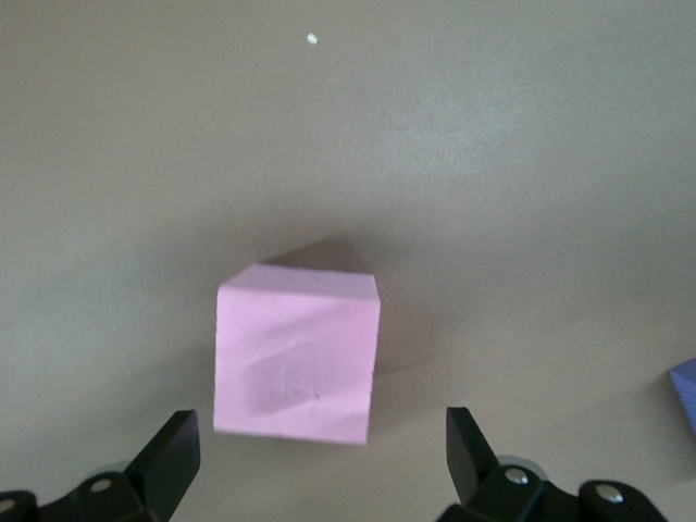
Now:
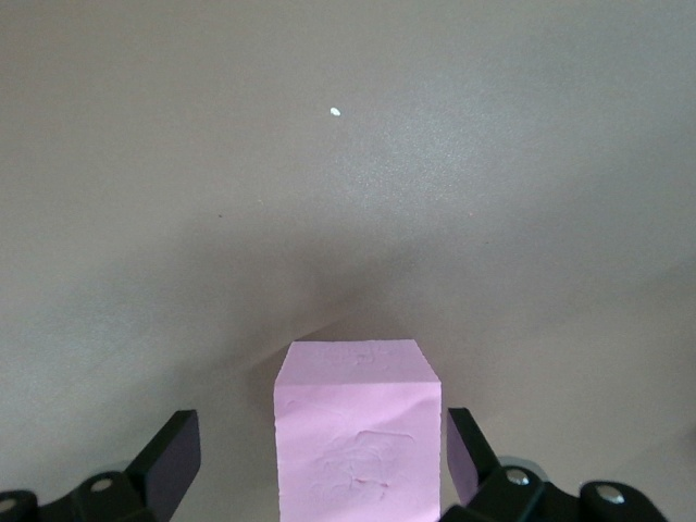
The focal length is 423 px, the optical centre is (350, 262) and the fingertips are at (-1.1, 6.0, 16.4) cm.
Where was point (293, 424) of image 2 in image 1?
[233, 327]
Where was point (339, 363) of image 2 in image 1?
[290, 280]
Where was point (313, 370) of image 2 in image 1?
[262, 281]
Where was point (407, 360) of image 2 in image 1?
[357, 286]
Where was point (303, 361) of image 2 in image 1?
[257, 276]
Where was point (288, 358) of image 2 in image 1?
[244, 274]
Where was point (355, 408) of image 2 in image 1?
[295, 318]
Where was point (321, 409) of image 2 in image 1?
[262, 315]
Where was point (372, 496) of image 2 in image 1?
[304, 405]
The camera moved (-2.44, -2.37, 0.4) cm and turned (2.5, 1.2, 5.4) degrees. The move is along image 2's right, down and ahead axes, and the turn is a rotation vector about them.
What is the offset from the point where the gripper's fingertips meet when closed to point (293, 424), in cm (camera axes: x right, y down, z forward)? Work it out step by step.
In image 1: (233, 327)
Lens distortion: small
Without the rotation = (233, 327) rotated by (-2.5, -1.2, -5.4) degrees = (230, 358)
Disparity in y = 358 - 424 = -66 px
Pixels from centre = 358 - 262 = 96 px
Depth = (focal length · move down - pixels from centre · move ahead) / disparity = (423 · (-2.37) - 96 · 0.4) / (-66) = (-1002.51 - 38.4) / (-66) = -1040.91 / (-66) = 15.8 cm
Right of the camera = (x - centre x) · depth / focal length = (293 - 350) · 15.8 / 423 = -2.1 cm
Down from the camera = (y - centre y) · depth / focal length = (424 - 262) · 15.8 / 423 = 6.1 cm
Offset = (right, down, depth) - fingertips = (-2.1, 6.1, 15.8) - (-1.1, 6.0, 16.4) = (-1.0, 0.1, -0.6) cm
Between the fingers? yes
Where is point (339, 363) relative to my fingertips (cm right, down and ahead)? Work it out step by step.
In image 1: (290, 280)
Lens distortion: small
Without the rotation = (290, 280) rotated by (-2.5, -1.2, -5.4) degrees = (284, 305)
Disparity in y = 305 - 363 = -58 px
Pixels from centre = 305 - 262 = 43 px
Depth = (focal length · move down - pixels from centre · move ahead) / disparity = (423 · (-2.37) - 43 · 0.4) / (-58) = (-1002.51 - 17.2) / (-58) = -1019.71 / (-58) = 17.6 cm
Right of the camera = (x - centre x) · depth / focal length = (339 - 350) · 17.6 / 423 = -0.5 cm
Down from the camera = (y - centre y) · depth / focal length = (363 - 262) · 17.6 / 423 = 4.2 cm
Offset = (right, down, depth) - fingertips = (-0.5, 4.2, 17.6) - (-1.1, 6.0, 16.4) = (0.6, -1.8, 1.2) cm
Between the fingers? maybe
